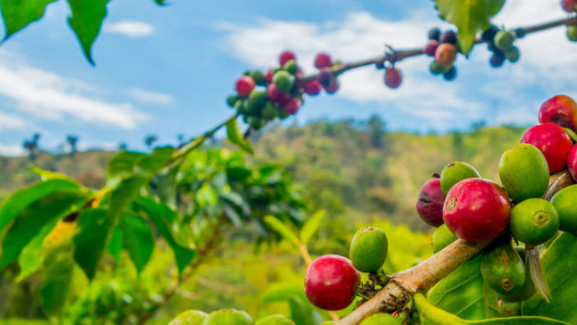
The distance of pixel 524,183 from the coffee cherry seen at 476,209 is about 0.017 metres.
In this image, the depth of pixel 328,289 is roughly 0.158 metres.
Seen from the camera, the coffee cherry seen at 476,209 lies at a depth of 0.151 metres.
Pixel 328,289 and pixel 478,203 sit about 0.041 metres from each other.
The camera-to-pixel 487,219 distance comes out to 0.152 metres.
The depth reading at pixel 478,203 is 0.151 metres.
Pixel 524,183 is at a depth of 0.160 metres.
